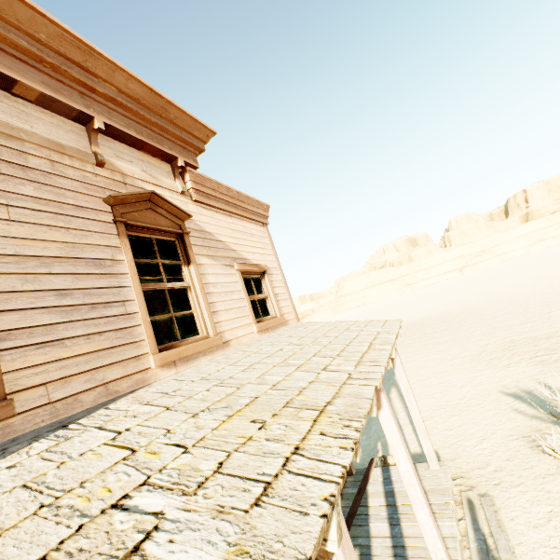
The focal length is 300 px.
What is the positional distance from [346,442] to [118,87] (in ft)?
15.7

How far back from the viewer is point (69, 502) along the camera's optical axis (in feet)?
4.63

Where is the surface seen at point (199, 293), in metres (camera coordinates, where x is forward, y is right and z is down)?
(4.52, -1.22, 0.21)

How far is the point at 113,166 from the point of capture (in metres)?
3.89

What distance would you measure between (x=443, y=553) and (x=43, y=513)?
455cm

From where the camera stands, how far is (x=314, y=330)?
19.4 ft

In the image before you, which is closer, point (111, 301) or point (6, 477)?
point (6, 477)

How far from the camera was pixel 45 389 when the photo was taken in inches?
96.8

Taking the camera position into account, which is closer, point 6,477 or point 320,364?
point 6,477

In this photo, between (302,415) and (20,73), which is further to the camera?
(20,73)

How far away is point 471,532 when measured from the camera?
186 inches

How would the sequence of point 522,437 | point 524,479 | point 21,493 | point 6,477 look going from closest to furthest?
point 21,493, point 6,477, point 524,479, point 522,437

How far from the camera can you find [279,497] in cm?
133

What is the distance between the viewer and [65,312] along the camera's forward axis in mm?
2799

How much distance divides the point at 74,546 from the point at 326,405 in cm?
161

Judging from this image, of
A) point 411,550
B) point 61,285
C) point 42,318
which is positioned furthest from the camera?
point 411,550

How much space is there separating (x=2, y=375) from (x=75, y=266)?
3.84 ft

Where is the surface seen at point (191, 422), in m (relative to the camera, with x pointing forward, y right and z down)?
(2.19, -0.65, 1.04)

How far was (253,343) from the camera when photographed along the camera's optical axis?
202 inches

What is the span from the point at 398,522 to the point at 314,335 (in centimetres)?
328

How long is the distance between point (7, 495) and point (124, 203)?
10.4 ft

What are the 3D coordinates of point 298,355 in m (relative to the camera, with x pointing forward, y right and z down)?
(3.98, 0.25, 1.01)

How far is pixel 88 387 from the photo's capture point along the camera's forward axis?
274 cm
